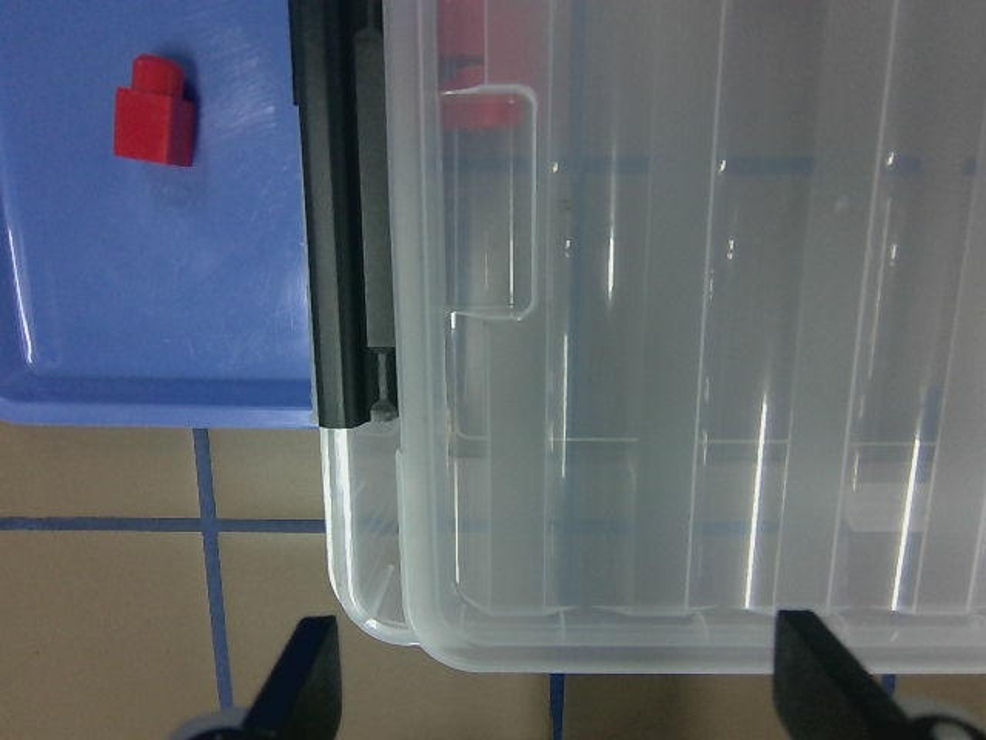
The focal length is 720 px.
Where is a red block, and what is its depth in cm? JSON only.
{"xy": [156, 116], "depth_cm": 41.0}
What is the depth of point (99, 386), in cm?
46.7
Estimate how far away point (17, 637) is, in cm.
52.4
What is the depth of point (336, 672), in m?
0.14
